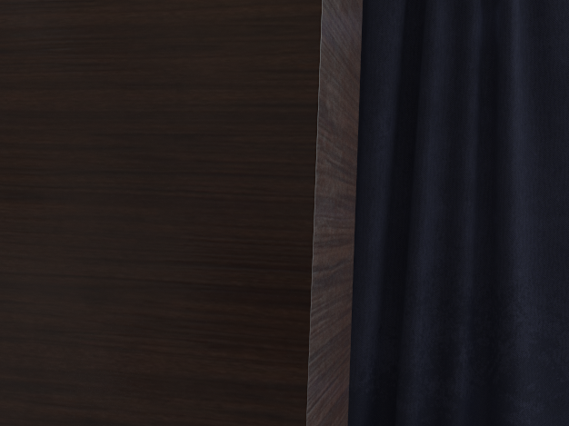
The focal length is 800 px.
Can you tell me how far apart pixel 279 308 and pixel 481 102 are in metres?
1.80

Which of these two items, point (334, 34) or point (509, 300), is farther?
point (509, 300)

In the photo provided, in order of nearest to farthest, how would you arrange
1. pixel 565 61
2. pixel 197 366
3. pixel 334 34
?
1. pixel 197 366
2. pixel 334 34
3. pixel 565 61

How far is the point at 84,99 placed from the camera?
1281 millimetres

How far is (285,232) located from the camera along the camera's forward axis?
1205 mm

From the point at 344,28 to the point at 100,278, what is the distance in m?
0.60

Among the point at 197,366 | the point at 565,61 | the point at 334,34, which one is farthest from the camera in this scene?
the point at 565,61

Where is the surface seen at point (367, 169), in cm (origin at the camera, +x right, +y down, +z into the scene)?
(28, -15, 277)

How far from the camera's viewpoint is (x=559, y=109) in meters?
2.69

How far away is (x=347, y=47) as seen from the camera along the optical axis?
1.46 metres

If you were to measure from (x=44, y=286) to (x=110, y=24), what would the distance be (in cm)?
44

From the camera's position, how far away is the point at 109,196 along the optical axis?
1268 mm

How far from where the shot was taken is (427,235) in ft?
8.98

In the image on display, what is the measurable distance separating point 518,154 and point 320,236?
163cm

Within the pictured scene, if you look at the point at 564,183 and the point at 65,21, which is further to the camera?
the point at 564,183

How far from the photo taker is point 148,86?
126 centimetres

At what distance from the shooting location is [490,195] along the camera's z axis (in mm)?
2777

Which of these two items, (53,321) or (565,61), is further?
(565,61)

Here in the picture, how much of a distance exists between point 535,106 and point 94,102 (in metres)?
1.85

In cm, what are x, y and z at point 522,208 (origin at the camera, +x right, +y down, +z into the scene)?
(79, -2, 269)

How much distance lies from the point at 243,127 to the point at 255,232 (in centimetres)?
16

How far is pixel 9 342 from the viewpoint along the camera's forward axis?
130 cm

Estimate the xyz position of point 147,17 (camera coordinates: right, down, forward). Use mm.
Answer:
(-217, -311, 1259)
